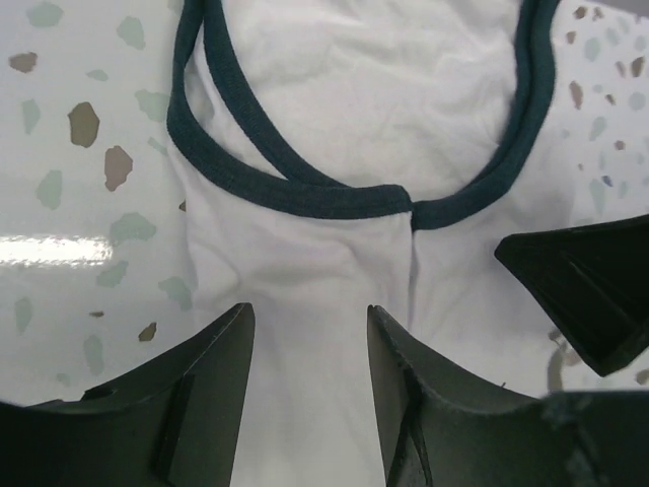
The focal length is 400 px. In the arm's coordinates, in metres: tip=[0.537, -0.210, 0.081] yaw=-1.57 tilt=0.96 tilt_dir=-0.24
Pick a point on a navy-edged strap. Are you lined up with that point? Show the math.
Navy-edged strap: at (265, 190)
Going straight down, the gripper lands at: (276, 302)
Offset right in the picture ≈ -0.008 m
Offset up in the picture ≈ 0.057 m
Picture right, in the arm's axes = (cos(yaw), sin(yaw)) = (cos(-1.57), sin(-1.57)) = (0.001, -1.000)
Picture up, in the arm's axes = (-sin(yaw), cos(yaw)) = (1.000, 0.001)
Move = offset right × picture right + offset up × picture up = -0.008 × (0.001, -1.000) + 0.057 × (1.000, 0.001) = (0.057, 0.008) m
New position = tip + move = (0.537, -0.210) + (0.057, 0.008) = (0.594, -0.202) m
Distance to move = √(0.057² + 0.008²) = 0.058 m
Lined up (within 0.02 m)? 0.058 ≥ 0.02, so no
